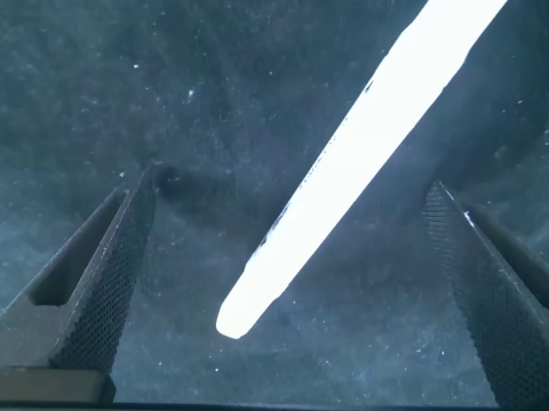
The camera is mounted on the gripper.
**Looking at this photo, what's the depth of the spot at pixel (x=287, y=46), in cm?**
Around 10.2 centimetres.

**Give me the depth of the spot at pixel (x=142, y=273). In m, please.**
Looks like 0.148 metres.

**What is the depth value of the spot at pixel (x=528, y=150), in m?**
0.115 metres from the camera.

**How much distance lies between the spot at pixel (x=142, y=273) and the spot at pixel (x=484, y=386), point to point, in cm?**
approx 16.5 centimetres

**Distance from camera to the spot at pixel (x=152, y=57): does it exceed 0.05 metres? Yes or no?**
yes

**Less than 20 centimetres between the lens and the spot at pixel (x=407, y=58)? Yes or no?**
yes

